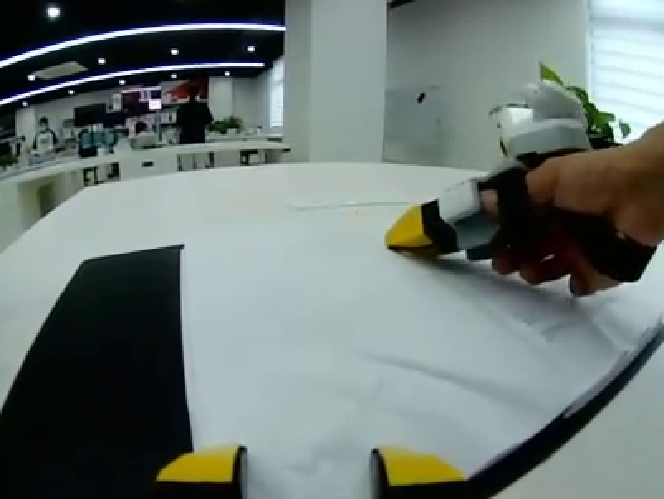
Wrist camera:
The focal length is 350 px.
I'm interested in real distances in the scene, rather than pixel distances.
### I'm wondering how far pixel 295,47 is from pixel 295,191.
approx. 2.740 m

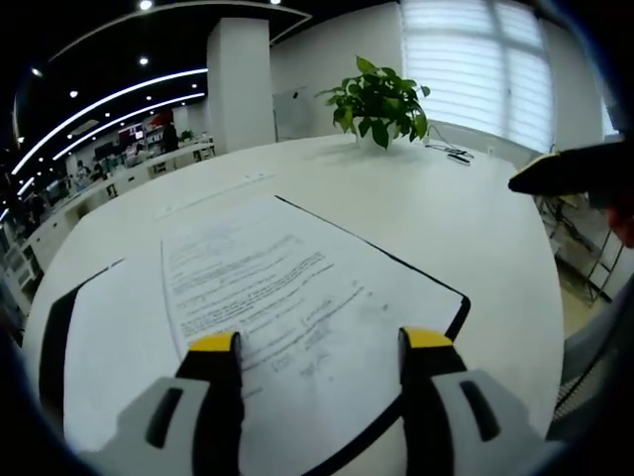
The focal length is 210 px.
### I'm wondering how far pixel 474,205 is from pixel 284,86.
approx. 3.815 m

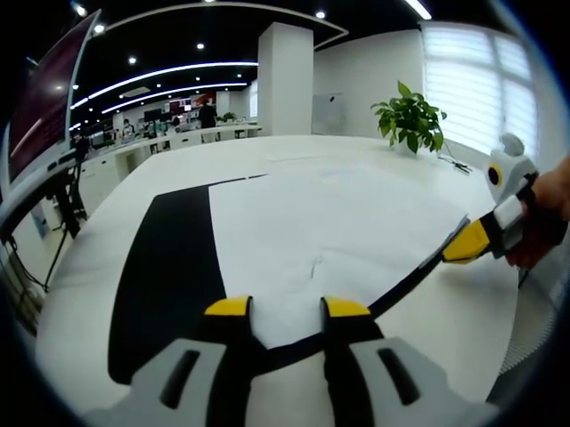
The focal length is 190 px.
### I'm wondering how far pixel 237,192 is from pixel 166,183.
approx. 0.199 m

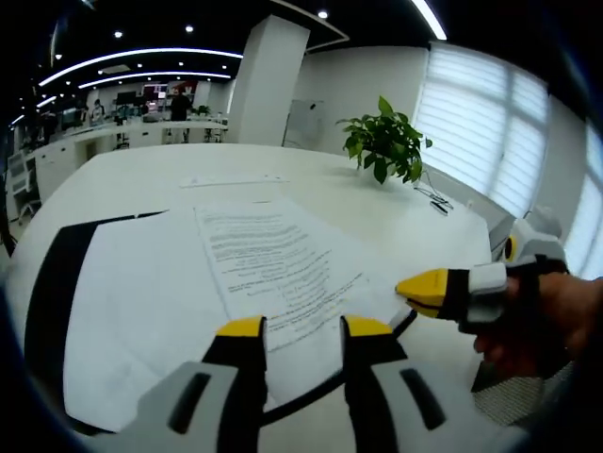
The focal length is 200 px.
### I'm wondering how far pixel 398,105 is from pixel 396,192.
approx. 2.074 m

